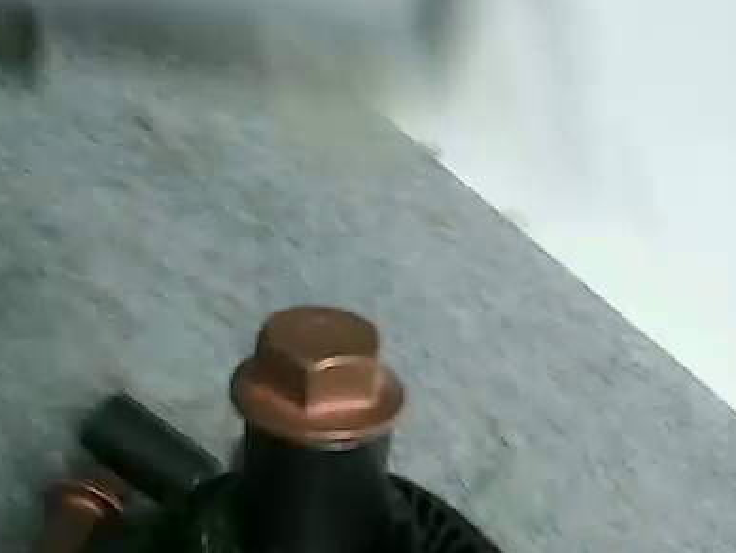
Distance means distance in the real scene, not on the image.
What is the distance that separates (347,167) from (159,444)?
0.229 meters

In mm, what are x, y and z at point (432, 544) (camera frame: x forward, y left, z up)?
(109, -8, -35)

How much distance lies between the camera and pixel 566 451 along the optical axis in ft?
1.077

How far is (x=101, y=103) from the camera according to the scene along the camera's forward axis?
355 mm

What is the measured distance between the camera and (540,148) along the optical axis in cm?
45.3

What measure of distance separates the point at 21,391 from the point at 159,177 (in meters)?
0.130

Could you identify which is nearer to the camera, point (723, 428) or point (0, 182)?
point (0, 182)

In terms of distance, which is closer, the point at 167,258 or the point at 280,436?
the point at 280,436

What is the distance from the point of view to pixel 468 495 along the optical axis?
28.1cm

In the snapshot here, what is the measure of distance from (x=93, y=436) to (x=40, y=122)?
158mm

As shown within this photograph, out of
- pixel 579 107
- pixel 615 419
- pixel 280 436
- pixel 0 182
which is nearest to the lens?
pixel 280 436

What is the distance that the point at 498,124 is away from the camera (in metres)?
0.462

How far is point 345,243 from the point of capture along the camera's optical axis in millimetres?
366

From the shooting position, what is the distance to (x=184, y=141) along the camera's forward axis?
366mm

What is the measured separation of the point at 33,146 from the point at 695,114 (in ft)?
0.963

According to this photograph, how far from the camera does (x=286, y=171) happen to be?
0.388 metres

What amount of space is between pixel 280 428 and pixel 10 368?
0.508 feet

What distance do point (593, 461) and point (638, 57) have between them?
201mm

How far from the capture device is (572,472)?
0.319 metres

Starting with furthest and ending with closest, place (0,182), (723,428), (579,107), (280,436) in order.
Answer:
1. (579,107)
2. (723,428)
3. (0,182)
4. (280,436)

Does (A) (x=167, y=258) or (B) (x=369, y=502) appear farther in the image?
(A) (x=167, y=258)

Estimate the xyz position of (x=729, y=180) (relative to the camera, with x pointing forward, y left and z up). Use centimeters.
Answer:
(40.8, -17.0, 4.5)

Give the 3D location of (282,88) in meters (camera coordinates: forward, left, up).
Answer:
(0.450, 0.044, 0.098)
